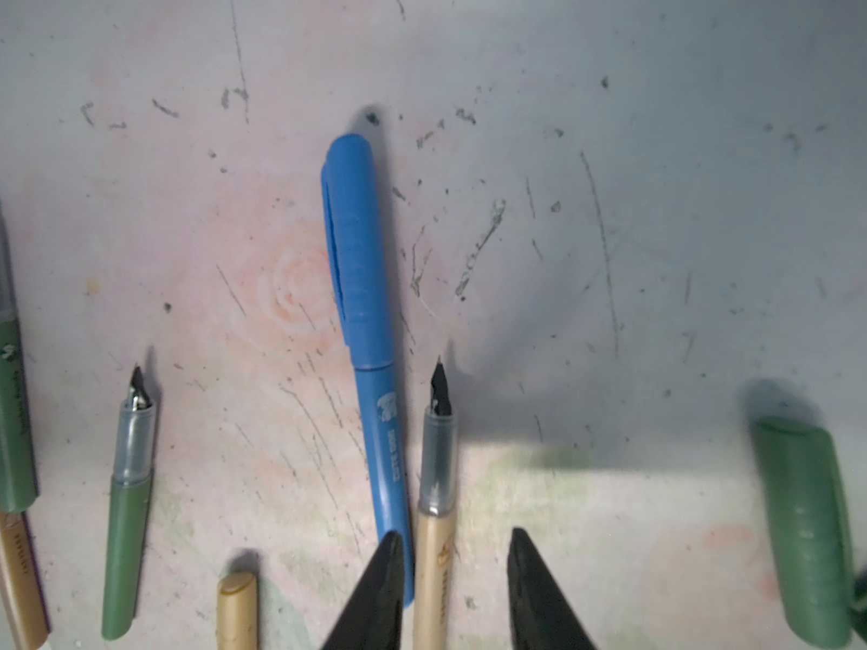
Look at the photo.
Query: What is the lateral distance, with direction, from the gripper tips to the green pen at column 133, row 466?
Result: 11.8 centimeters to the left
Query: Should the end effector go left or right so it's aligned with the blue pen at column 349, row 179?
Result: Left
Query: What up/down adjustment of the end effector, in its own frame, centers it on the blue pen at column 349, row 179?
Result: 7.9 centimeters up
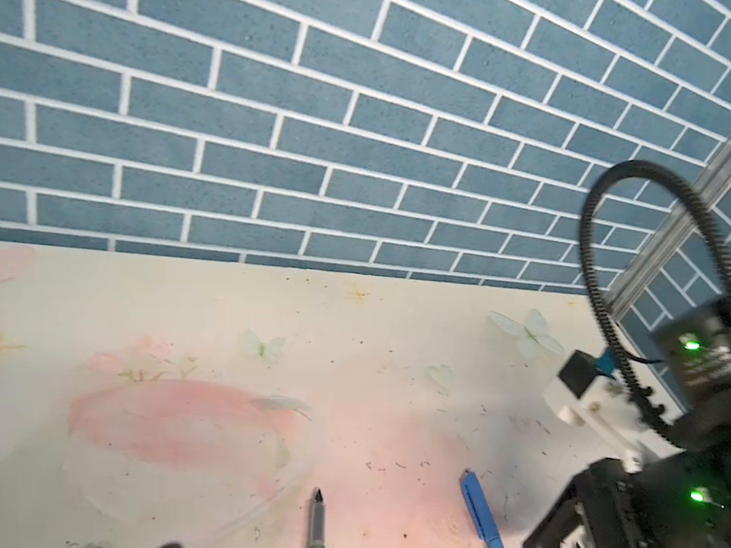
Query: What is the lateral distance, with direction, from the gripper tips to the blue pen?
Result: 3.5 centimeters to the right
